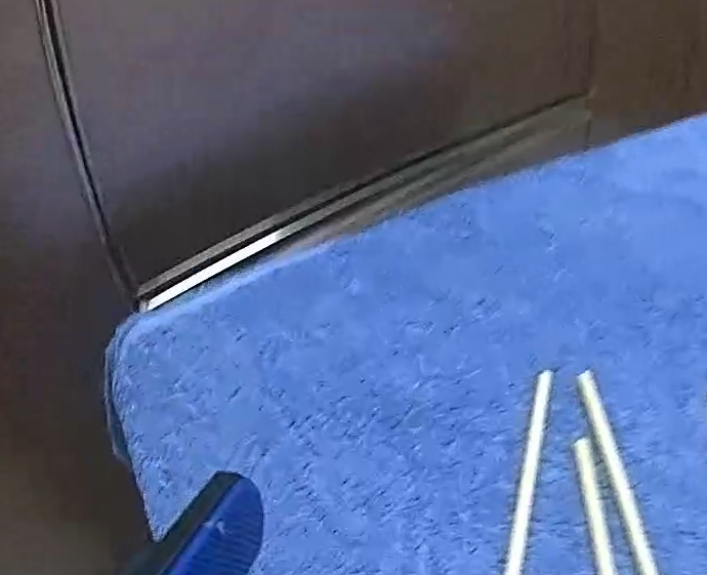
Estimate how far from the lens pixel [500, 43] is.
approximately 595mm
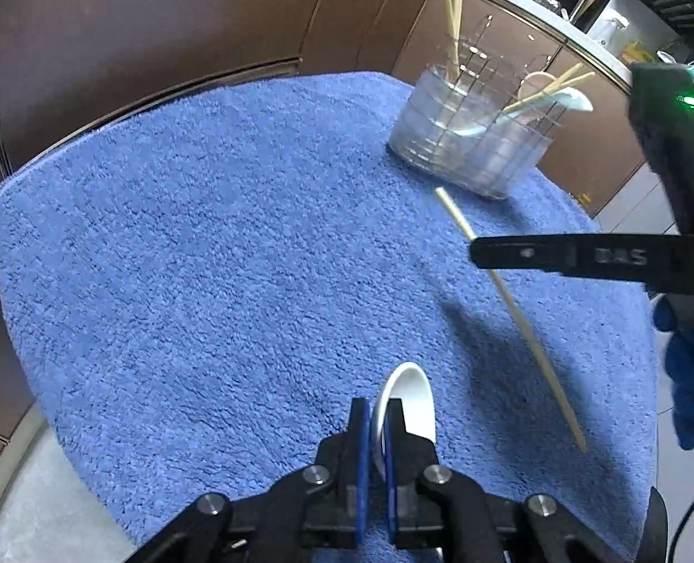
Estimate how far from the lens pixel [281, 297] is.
approximately 187mm
